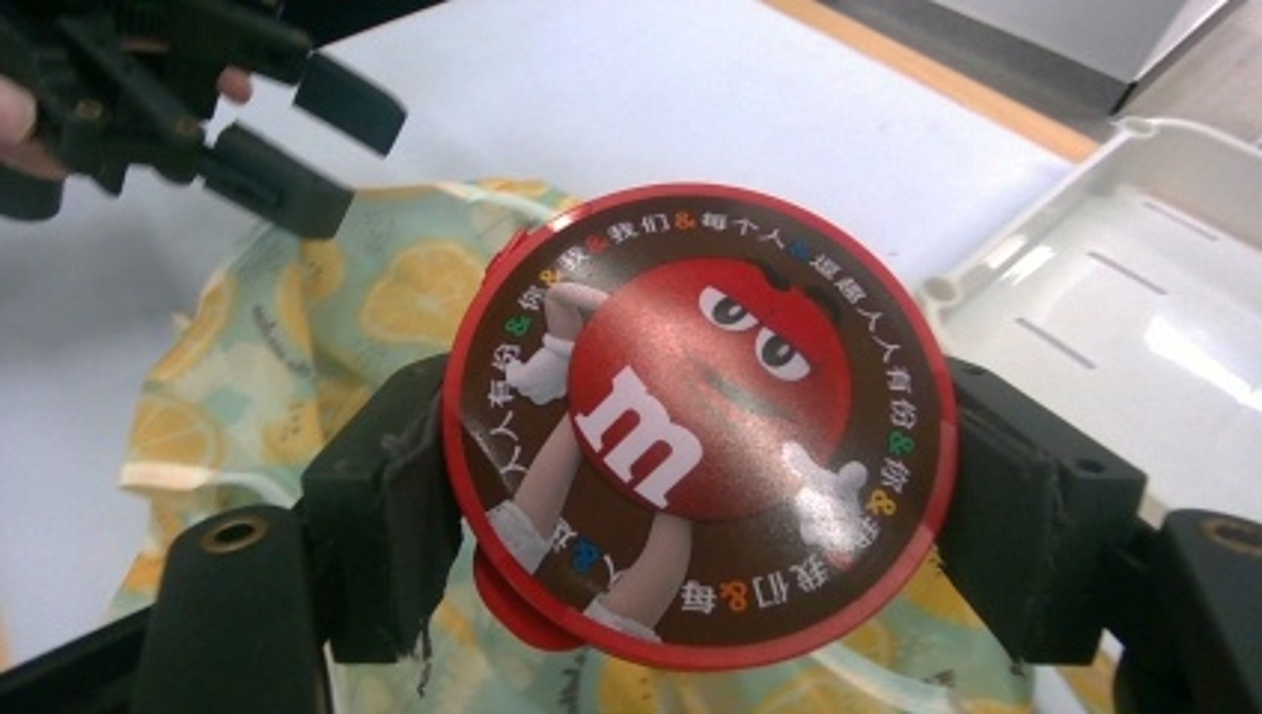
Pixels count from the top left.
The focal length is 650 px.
Query: Edge to edge, how wide is the tin?
Result: 2.5 in
Query: Is it the bag or the tin that's farther from the camera?
Result: the bag
Query: In this picture, how far from the camera is the tray?
Result: 11.4 in
